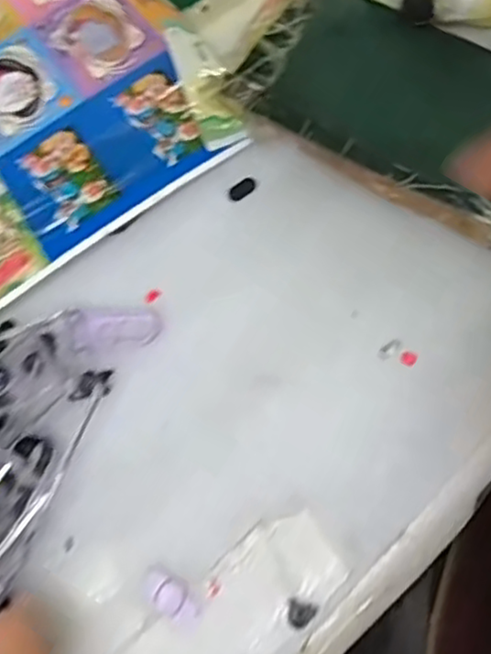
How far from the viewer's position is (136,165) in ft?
1.31

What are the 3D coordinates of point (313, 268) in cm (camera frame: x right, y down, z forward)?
(3.9, -3.3, 37.5)

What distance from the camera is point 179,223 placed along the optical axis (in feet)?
1.28

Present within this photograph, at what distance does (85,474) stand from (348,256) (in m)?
0.17

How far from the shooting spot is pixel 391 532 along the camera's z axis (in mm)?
338

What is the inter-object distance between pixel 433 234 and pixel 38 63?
0.29m

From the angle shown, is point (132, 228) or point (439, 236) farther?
point (132, 228)

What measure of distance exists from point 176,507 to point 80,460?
0.05m

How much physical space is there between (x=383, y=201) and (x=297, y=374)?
0.348 feet

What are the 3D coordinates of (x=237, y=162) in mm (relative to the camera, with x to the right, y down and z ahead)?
(-6, -99, 392)

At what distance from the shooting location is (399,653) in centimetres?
49.5

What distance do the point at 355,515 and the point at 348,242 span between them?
0.450 ft

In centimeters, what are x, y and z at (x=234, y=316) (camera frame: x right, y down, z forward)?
(-0.5, -0.8, 37.5)

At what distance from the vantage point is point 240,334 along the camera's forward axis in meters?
0.37

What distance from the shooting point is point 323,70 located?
0.37 metres

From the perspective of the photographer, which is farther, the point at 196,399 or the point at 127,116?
the point at 127,116

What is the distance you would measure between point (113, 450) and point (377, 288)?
0.507 ft

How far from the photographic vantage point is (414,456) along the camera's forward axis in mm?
343

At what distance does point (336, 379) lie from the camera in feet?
1.17

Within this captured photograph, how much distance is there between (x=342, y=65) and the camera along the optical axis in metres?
0.37

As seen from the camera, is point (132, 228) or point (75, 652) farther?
point (132, 228)
